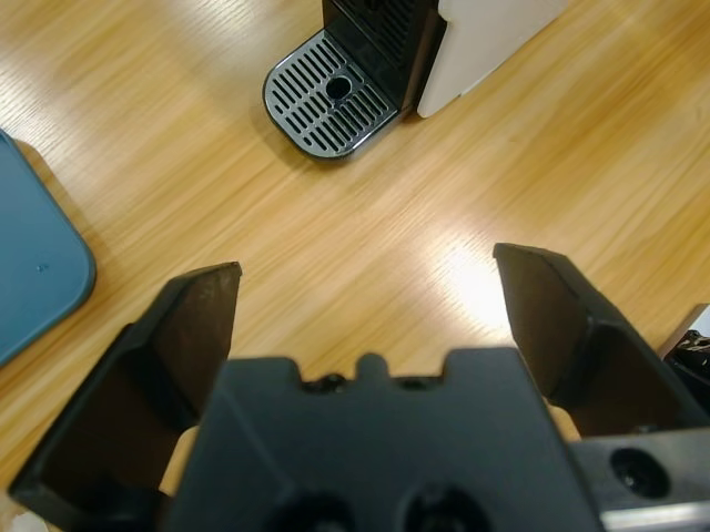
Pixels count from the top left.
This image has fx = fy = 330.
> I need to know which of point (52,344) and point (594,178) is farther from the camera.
point (594,178)
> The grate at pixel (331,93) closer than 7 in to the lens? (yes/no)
no
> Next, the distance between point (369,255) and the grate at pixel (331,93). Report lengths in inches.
4.8 in
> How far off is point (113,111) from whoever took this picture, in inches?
9.9 in
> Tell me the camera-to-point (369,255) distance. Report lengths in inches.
10.3 in
